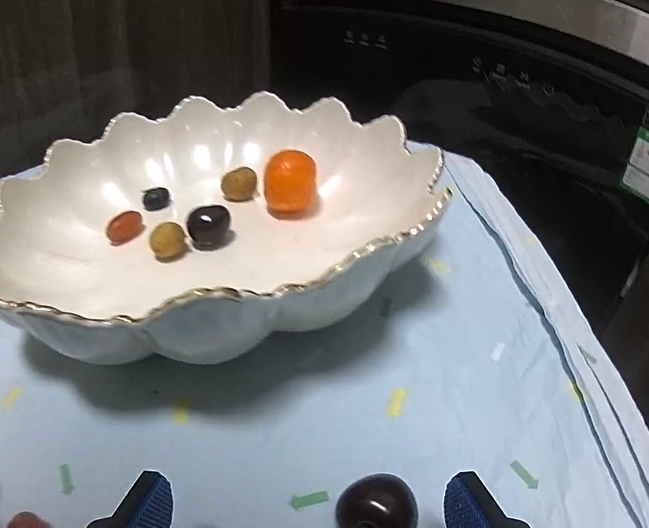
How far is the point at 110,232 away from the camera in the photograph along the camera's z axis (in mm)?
264

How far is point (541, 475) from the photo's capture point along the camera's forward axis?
14.6cm

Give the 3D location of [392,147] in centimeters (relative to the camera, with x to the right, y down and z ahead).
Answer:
(4.6, -8.1, 28.2)

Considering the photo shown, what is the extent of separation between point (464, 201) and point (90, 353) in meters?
0.290

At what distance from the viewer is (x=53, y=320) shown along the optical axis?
126mm

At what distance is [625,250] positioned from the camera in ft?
1.146

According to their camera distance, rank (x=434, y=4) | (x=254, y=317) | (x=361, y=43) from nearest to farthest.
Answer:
(x=254, y=317), (x=434, y=4), (x=361, y=43)

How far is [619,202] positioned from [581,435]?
28.3 cm

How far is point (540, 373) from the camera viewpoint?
0.192 metres

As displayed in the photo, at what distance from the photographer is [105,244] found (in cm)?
27.0

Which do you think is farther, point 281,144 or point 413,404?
point 281,144

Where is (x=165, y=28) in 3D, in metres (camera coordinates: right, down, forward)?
(-0.225, -0.368, 0.542)

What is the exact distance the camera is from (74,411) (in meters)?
0.166

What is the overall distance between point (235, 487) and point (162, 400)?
5.7 cm

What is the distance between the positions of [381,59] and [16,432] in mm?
532

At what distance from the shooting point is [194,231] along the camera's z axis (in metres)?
0.256

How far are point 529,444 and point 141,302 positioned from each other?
209 mm

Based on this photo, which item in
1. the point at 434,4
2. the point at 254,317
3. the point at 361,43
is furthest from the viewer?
the point at 361,43

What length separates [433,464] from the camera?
152mm

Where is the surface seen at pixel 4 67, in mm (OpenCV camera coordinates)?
(-402, -291, 401)

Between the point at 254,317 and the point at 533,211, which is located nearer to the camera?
the point at 254,317

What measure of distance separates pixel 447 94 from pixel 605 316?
29.8cm

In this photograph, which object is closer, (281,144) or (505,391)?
(505,391)
